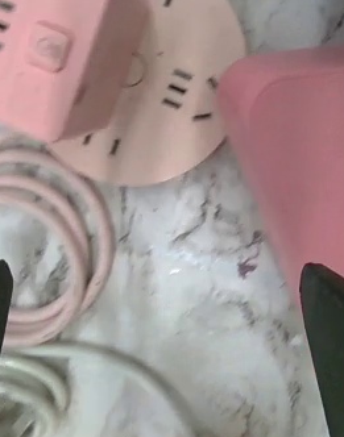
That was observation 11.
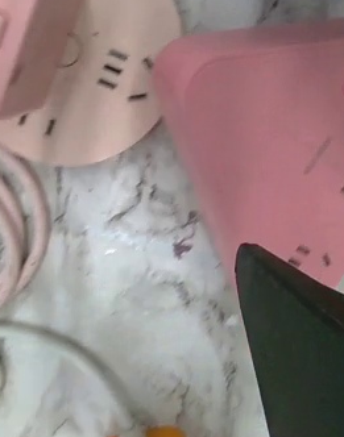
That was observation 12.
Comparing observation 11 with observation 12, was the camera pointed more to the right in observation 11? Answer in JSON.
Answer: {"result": "no"}
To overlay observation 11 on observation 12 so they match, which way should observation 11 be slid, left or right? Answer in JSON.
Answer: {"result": "left"}
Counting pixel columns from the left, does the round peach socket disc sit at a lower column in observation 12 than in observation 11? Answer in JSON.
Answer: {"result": "yes"}
